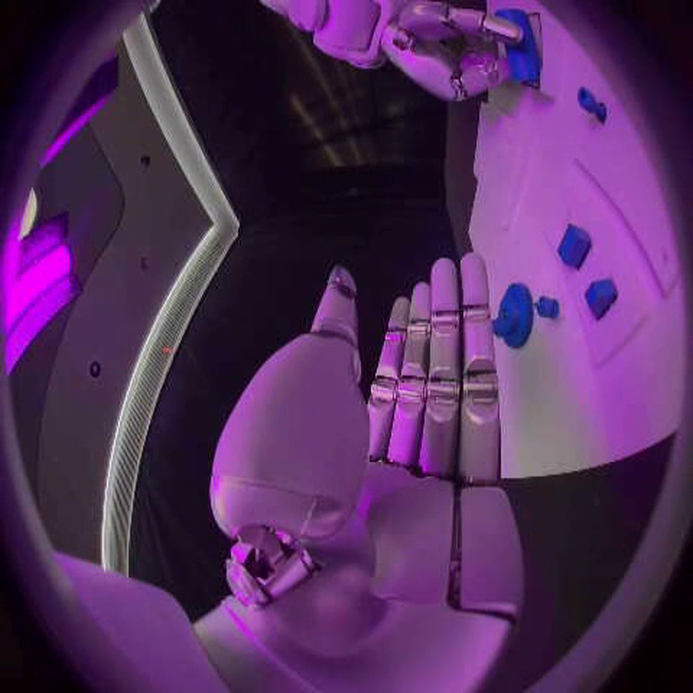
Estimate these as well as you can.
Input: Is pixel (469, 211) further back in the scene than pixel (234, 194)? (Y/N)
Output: N
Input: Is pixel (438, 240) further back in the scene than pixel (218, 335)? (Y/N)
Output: N
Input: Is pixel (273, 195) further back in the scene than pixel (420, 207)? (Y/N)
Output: Y
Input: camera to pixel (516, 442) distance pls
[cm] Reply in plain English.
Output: The camera sees pixel (516, 442) at a depth of 16.7 centimeters.
